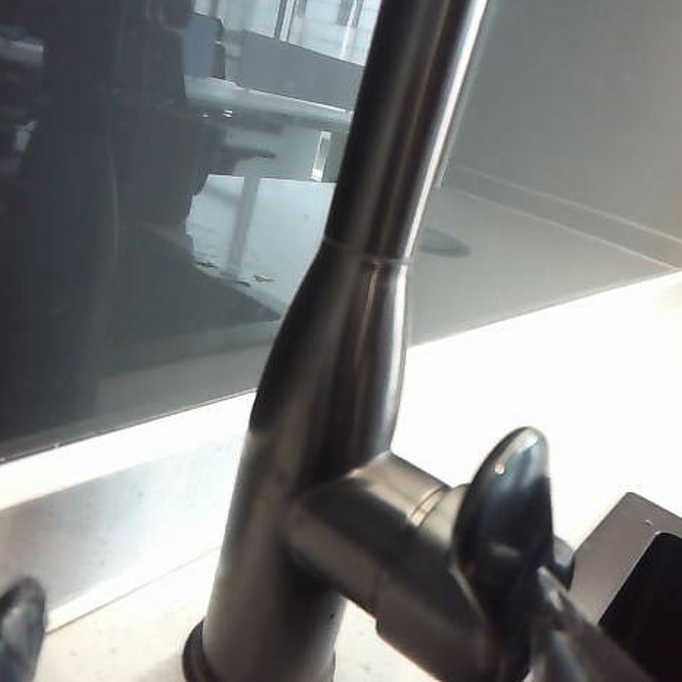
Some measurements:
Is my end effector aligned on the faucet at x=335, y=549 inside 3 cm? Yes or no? no
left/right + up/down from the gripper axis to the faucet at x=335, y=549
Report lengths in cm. right 0.5 cm, then down 5.1 cm
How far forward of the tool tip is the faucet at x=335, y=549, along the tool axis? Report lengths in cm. 5.6 cm
